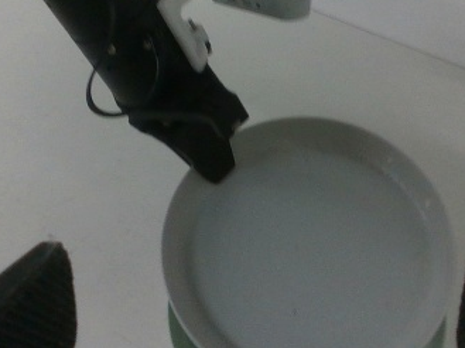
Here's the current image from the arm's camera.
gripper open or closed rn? Open
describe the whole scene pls A round, pale grey dish sits on a plain light surface, with some green showing below its rim. A black jointed object with a cable and a white part reaches in from the top left to the dish's edge. Dark shapes, likely the gripper's fingers, show at the lower left and right edges.
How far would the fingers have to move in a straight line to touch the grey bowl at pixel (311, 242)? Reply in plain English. The Euclidean distance from the gripper fingertips to the grey bowl at pixel (311, 242) is 293 millimetres.
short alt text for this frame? Black jointed device at the rim of a pale round dish
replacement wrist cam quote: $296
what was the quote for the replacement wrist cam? $296
